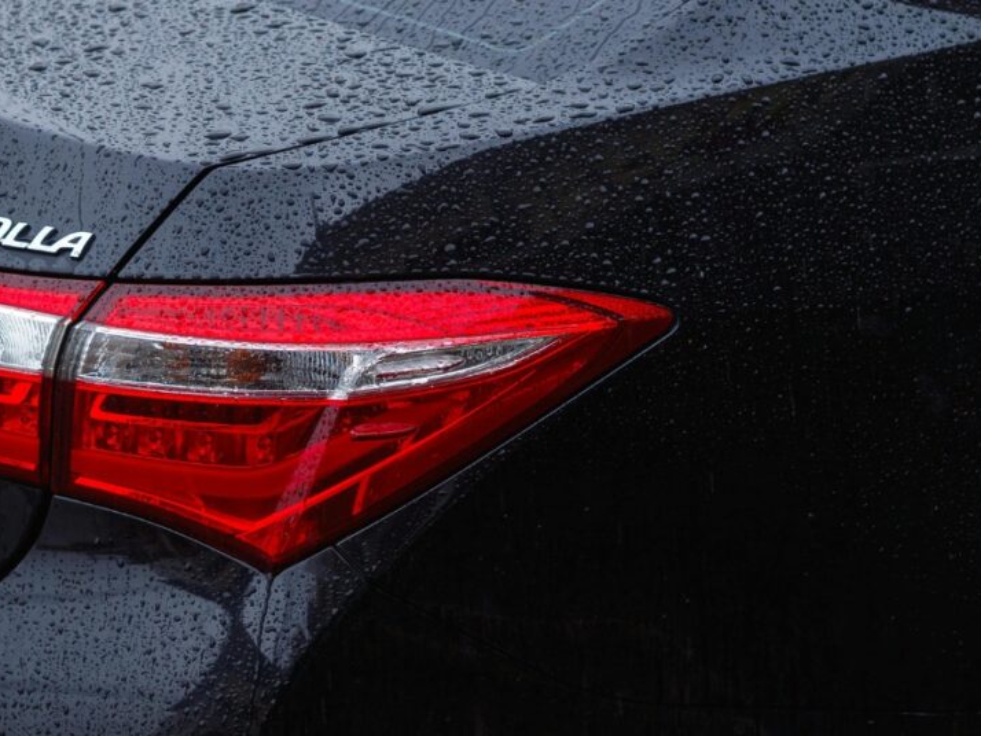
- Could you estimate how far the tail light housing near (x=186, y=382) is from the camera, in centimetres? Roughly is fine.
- 149 centimetres.
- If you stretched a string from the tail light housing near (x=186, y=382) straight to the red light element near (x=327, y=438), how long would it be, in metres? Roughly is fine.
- 0.10 metres.
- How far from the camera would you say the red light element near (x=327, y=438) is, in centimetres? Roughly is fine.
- 150 centimetres.
